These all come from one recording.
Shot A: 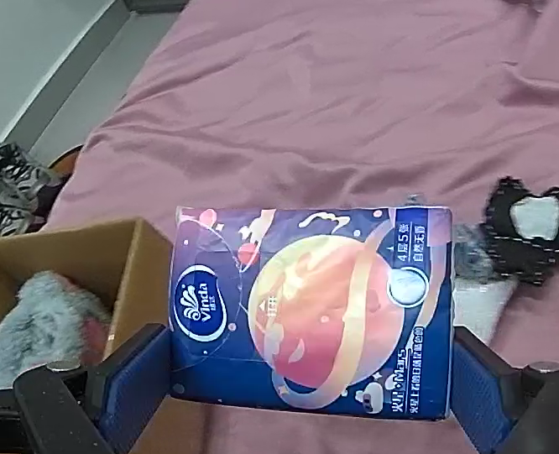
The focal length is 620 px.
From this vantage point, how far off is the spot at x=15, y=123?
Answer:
Approx. 142 centimeters.
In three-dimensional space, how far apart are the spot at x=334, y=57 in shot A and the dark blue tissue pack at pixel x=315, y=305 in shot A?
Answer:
Approx. 38 centimeters.
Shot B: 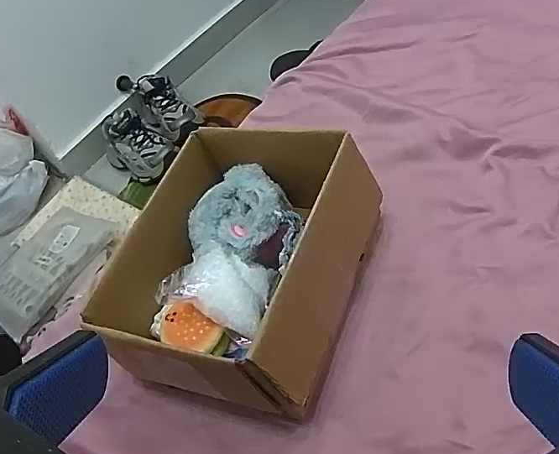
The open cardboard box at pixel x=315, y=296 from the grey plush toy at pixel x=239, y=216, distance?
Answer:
Approx. 10 centimeters.
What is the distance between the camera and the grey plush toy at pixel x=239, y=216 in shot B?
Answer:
Approx. 48 centimeters.
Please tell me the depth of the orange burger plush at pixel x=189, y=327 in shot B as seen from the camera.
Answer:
Approx. 44 centimeters.
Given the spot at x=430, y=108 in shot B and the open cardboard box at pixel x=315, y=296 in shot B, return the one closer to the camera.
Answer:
The open cardboard box at pixel x=315, y=296 in shot B.
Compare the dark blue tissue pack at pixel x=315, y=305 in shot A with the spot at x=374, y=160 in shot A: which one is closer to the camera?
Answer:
The dark blue tissue pack at pixel x=315, y=305 in shot A.
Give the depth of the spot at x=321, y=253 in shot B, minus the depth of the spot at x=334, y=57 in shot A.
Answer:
-6 centimeters.
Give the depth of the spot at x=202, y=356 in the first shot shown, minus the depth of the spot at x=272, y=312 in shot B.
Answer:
-24 centimeters.
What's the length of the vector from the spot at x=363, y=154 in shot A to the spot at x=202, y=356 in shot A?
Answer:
Approx. 29 centimeters.
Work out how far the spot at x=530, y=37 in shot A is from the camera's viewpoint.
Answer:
Approx. 41 centimeters.
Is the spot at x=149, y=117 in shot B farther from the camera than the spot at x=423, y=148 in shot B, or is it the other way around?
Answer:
The spot at x=149, y=117 in shot B.
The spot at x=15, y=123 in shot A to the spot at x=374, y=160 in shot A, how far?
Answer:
Approx. 125 centimeters.
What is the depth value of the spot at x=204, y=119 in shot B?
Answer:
Approx. 144 centimeters.
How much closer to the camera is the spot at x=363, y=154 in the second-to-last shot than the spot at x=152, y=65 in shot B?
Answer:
118 centimeters.
